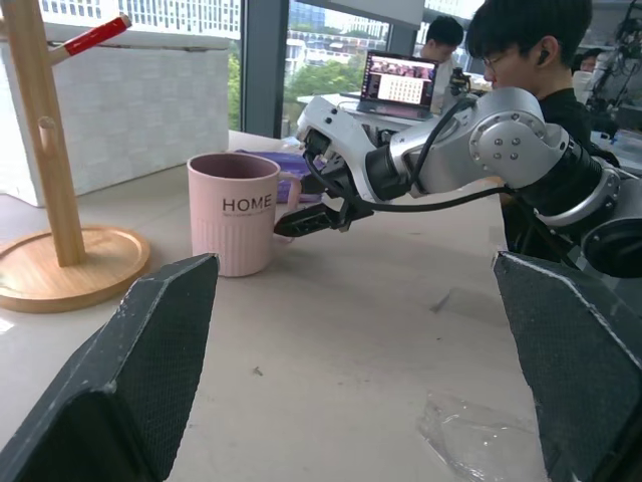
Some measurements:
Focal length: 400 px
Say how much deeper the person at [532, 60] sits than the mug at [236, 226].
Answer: Roughly 50.4 cm farther from the camera.
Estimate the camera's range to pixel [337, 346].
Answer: Close to 28.6 cm.
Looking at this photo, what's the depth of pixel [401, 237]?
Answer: About 45.4 cm from the camera.
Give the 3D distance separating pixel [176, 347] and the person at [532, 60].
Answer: Around 95.8 cm, point to point.
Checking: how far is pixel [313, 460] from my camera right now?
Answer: Around 20.7 cm.
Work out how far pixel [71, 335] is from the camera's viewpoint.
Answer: I'd say 27.0 cm.
